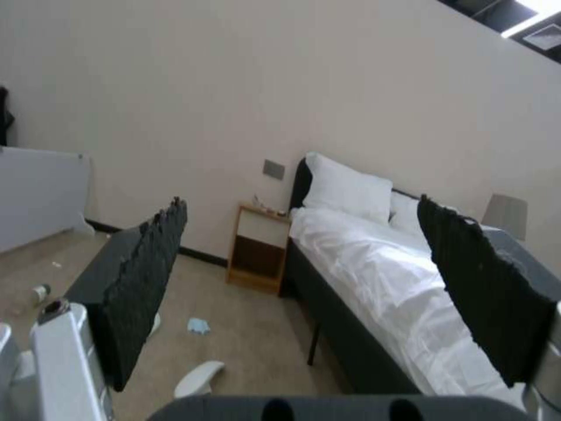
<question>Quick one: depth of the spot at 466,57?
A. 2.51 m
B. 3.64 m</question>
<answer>A</answer>
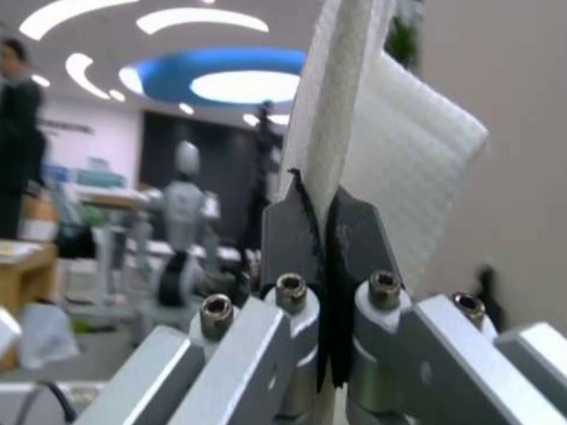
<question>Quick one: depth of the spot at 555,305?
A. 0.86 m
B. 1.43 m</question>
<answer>B</answer>
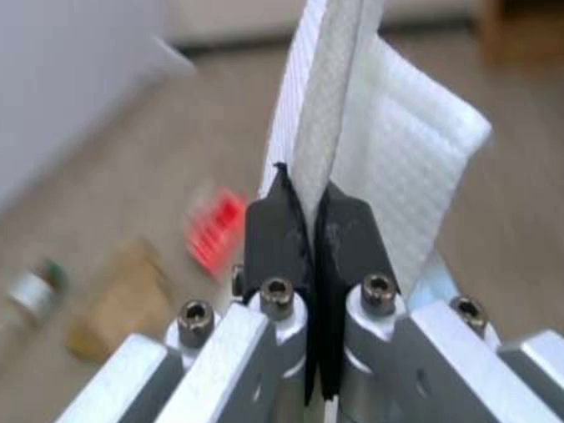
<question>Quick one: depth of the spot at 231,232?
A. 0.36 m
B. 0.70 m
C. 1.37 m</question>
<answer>B</answer>
